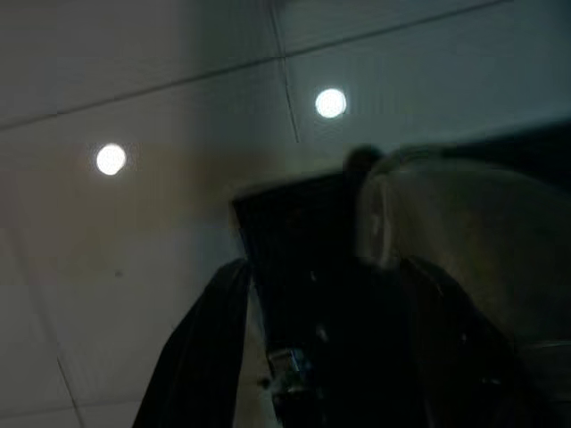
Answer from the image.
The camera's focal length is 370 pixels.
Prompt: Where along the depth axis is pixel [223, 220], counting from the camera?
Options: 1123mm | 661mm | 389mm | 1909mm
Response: 661mm

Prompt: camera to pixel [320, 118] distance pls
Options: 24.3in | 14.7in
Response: 24.3in

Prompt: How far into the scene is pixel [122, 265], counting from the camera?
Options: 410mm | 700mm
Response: 700mm

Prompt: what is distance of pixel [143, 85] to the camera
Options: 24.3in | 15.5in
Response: 24.3in

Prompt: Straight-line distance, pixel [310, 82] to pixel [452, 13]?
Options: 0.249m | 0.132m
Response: 0.249m

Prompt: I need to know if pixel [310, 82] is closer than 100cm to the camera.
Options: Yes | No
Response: Yes

